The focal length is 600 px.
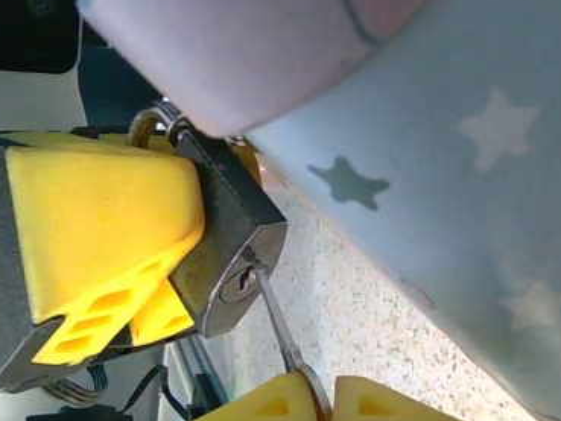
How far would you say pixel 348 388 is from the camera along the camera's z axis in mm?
86

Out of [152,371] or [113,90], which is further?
[113,90]

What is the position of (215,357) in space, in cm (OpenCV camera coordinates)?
(-5.8, 13.2, 54.4)

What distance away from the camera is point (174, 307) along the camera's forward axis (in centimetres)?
14.5

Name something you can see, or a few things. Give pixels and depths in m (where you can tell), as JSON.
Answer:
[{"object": "tin", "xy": [560, 123]}, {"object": "padlock", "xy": [228, 236], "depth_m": 0.113}, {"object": "keyhole", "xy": [236, 281], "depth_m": 0.120}, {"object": "shackle", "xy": [174, 128], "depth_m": 0.122}, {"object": "key", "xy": [283, 332]}]

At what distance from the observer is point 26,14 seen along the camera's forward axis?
0.173m

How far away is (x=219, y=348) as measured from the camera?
1.755ft

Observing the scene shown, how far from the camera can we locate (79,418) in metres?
0.443

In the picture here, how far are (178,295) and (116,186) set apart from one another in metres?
0.029

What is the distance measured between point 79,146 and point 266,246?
0.134 feet

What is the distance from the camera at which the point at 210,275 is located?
11.8 cm

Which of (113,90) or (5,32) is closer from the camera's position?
(5,32)

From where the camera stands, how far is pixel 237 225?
11.0cm

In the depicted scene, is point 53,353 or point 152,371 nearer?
point 53,353

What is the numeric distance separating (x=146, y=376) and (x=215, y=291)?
1.375 ft

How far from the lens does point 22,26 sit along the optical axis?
17.3cm

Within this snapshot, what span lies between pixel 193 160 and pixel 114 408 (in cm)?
40.3

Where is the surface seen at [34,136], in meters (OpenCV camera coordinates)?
(-0.054, -0.016, 0.133)
